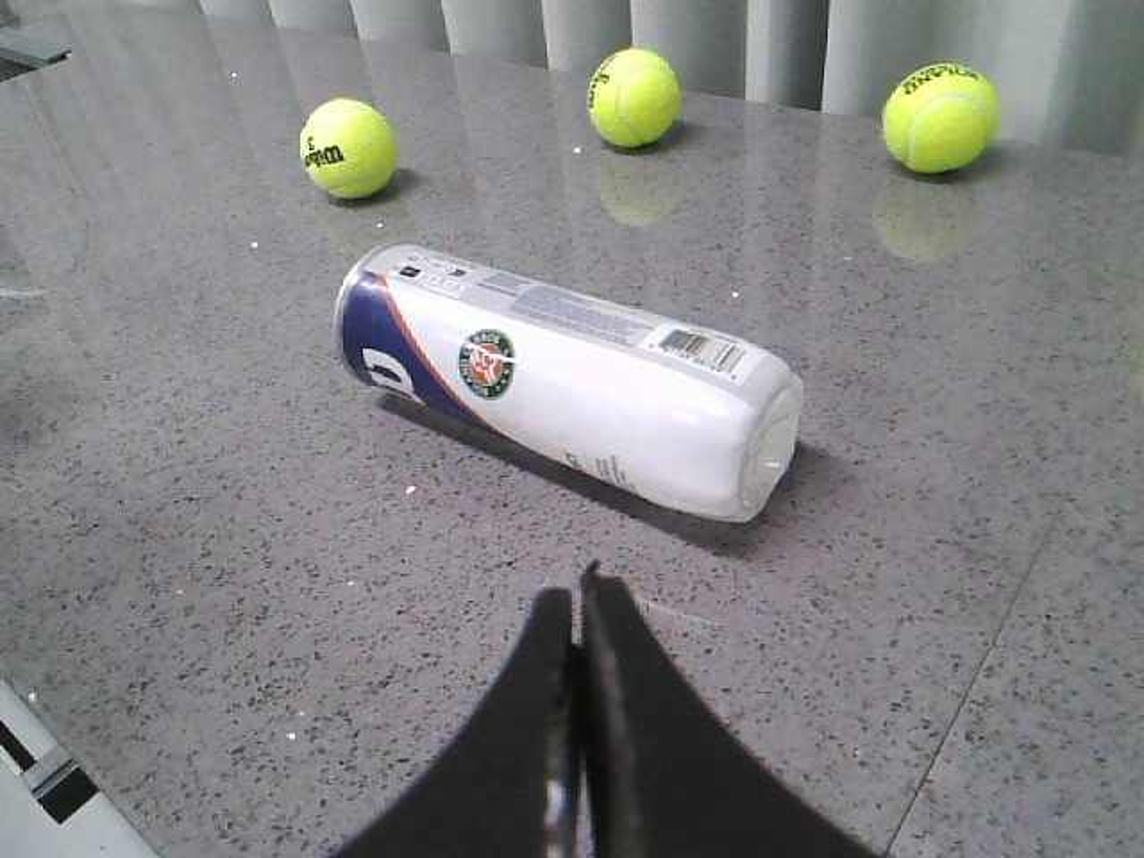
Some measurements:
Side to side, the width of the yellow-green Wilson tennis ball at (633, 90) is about 6.4 cm.
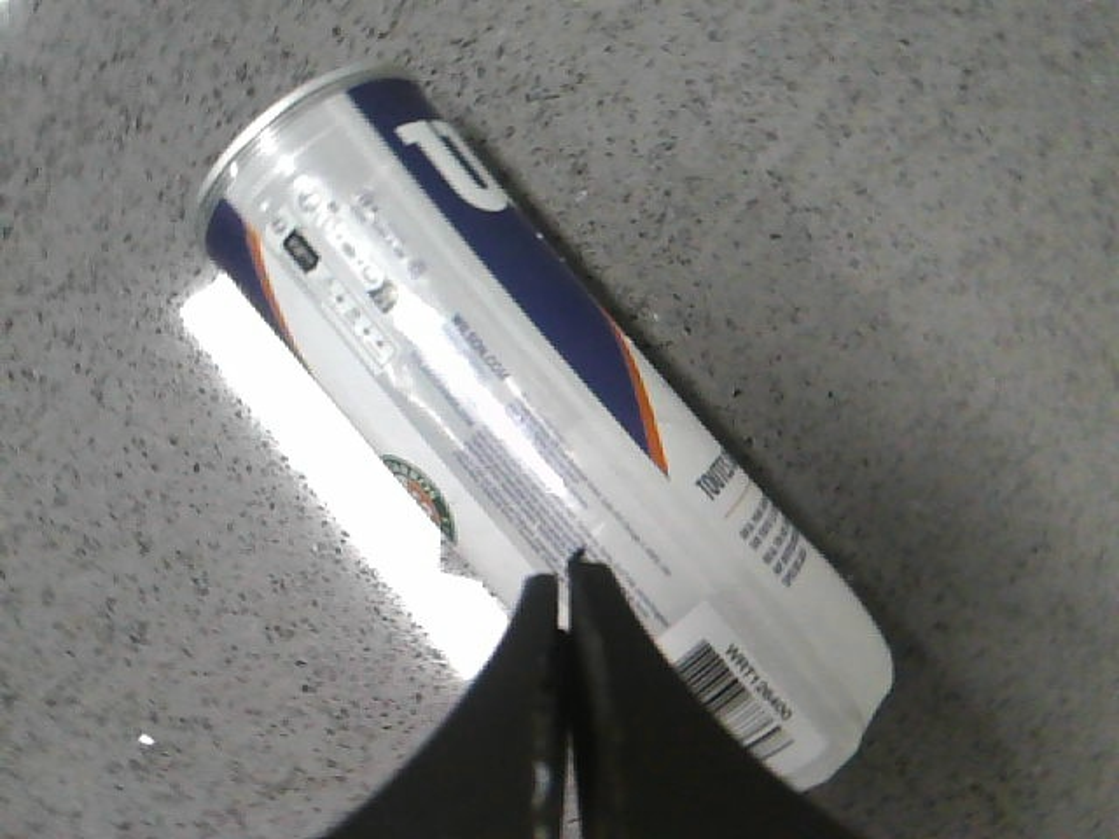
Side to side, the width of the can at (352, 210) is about 6.5 cm.
